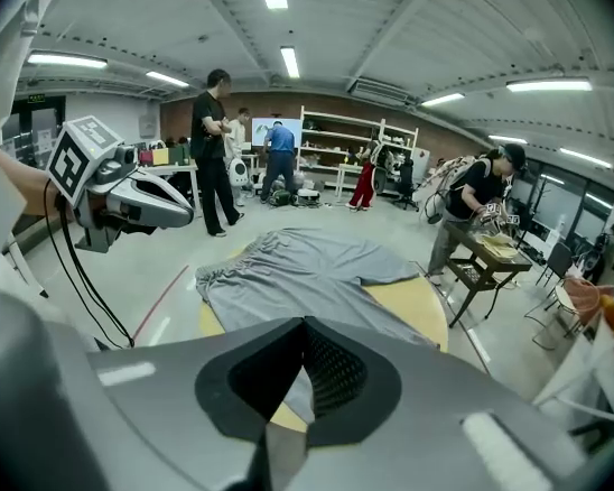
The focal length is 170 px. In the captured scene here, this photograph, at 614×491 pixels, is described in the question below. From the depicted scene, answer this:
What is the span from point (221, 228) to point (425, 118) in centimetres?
565.5

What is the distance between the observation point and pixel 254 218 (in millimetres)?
2421

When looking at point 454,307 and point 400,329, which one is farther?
point 454,307

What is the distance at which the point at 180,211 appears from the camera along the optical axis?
0.176 meters

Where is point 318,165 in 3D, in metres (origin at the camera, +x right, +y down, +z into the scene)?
(0.295, -1.999, 3.962)

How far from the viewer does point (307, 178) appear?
4.366m

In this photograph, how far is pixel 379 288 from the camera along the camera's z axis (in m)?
0.421

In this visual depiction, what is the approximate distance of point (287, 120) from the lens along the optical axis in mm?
3509

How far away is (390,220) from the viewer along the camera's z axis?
2.893 meters

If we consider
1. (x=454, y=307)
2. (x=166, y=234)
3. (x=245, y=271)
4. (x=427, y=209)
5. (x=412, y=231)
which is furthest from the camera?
(x=412, y=231)

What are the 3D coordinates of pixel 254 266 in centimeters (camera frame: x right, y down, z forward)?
(-14.1, 5.7, 44.8)

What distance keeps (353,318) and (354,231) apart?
6.991ft

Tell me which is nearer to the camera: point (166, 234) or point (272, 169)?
point (166, 234)

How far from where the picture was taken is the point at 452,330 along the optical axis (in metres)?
1.049

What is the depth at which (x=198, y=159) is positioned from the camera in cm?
149.7

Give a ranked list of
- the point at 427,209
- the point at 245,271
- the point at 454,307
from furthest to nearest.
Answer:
the point at 427,209 → the point at 454,307 → the point at 245,271

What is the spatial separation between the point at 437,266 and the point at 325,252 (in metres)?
1.605

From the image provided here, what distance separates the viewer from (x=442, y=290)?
142.3 centimetres

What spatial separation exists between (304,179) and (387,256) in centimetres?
334.6

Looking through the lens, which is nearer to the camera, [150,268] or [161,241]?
[150,268]

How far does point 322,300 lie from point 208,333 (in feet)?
0.802

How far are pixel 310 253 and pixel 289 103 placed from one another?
478.9cm

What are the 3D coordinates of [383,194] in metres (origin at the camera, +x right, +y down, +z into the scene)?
(2.186, -1.436, 4.450)
